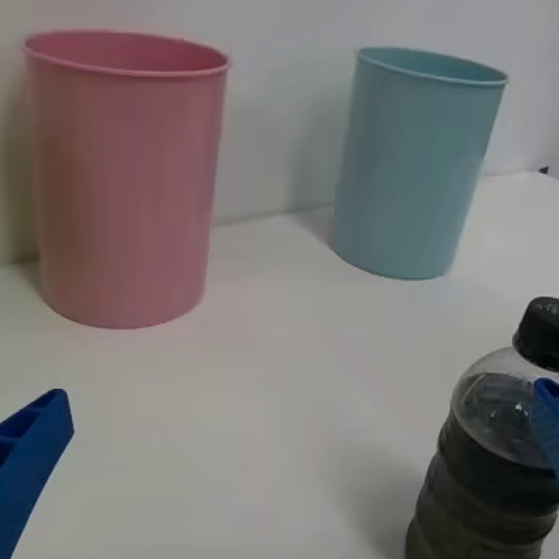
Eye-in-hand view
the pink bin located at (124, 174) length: 26.6 centimeters
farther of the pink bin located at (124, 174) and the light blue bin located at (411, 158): the light blue bin
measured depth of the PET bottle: 29.0 centimeters
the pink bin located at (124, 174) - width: 14.3 centimeters
